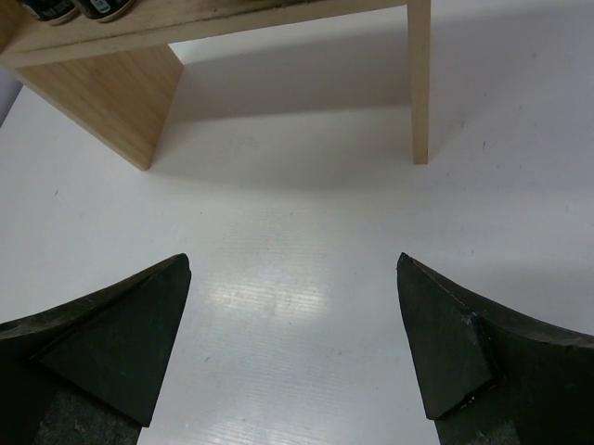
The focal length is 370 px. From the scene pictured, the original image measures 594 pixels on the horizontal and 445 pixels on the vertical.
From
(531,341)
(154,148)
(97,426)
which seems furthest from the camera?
(154,148)

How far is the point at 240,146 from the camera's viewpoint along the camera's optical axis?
19.32 inches

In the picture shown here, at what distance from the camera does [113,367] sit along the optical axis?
3.65 inches

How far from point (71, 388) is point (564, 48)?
531 millimetres

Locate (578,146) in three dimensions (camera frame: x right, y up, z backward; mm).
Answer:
(276, 74, -362)

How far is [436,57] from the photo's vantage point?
0.454 m

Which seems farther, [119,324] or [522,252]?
[522,252]

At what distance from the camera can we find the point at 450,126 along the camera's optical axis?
0.412 metres

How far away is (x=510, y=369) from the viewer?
0.065 meters

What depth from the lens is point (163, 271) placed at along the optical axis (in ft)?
0.409

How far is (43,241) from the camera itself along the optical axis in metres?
0.534

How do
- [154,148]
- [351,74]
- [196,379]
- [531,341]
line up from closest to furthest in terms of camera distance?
[531,341] < [196,379] < [351,74] < [154,148]

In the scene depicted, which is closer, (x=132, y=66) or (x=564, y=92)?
(x=564, y=92)

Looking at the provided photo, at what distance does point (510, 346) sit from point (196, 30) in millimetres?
294

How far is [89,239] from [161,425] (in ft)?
0.903

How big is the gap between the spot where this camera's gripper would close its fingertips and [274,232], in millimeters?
279

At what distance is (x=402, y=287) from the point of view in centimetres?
14.0

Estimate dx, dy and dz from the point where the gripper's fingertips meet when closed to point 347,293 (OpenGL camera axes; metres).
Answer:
(0.050, -0.056, -0.225)

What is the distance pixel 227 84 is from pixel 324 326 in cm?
38.3

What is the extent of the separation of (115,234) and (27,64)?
22.9cm

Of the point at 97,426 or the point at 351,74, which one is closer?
the point at 97,426

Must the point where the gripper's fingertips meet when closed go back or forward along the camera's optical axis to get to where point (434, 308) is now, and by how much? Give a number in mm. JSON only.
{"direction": "back", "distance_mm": 45}

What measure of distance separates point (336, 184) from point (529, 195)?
0.199 meters

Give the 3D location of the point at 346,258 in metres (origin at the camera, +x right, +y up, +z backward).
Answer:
(0.045, -0.040, -0.389)

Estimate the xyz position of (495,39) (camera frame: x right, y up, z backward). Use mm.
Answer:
(233, 221, -440)

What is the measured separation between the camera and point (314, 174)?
1.445 ft

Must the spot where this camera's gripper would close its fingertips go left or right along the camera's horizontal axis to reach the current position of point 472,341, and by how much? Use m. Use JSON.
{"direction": "right", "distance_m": 0.043}
